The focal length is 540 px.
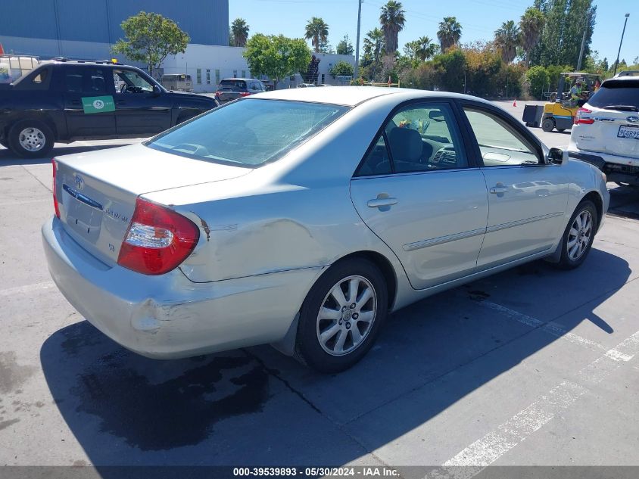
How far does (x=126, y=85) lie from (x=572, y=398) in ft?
34.6

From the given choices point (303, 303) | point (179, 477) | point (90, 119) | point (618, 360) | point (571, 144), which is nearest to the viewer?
point (179, 477)

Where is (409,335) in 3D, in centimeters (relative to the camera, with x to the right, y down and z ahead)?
(64, 69, 386)

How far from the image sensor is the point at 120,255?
267cm

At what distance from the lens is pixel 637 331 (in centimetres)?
405

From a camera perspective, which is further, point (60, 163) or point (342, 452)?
point (60, 163)

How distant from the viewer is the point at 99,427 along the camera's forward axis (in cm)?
274

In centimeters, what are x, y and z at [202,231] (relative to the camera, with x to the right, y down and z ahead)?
(-55, -4, 253)

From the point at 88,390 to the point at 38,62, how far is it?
10979 mm

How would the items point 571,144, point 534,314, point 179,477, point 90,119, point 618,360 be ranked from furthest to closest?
point 90,119
point 571,144
point 534,314
point 618,360
point 179,477

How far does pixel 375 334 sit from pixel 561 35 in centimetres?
7900

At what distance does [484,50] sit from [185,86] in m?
37.5

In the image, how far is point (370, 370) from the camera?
3383mm

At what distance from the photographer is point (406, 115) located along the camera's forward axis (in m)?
3.66

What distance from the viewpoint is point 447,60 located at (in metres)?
50.2

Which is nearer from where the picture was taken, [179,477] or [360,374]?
[179,477]

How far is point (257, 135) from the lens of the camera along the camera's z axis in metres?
3.36

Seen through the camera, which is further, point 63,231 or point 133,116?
point 133,116

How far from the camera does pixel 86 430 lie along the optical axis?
2.72m

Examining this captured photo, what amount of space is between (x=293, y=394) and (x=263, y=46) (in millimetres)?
50531

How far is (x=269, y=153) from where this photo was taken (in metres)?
3.10

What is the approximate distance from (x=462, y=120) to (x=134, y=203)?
2442 mm

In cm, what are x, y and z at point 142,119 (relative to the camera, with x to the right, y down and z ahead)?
(-368, -249, 1126)
